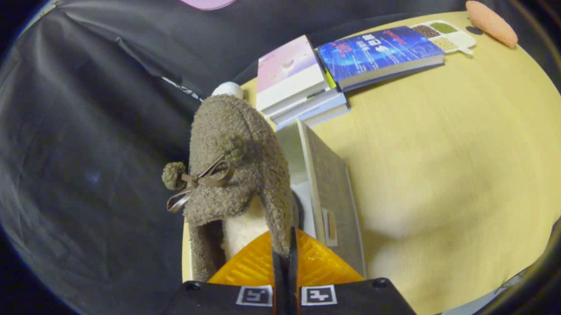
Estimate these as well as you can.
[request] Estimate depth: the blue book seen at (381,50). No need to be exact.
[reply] Around 34 cm.
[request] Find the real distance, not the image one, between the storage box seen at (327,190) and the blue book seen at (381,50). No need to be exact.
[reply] Around 37 cm.
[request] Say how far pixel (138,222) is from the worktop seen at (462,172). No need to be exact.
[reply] Around 89 cm.
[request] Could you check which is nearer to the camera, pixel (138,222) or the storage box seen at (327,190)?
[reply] The storage box seen at (327,190).
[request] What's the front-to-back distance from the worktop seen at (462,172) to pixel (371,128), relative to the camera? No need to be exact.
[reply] Around 13 cm.
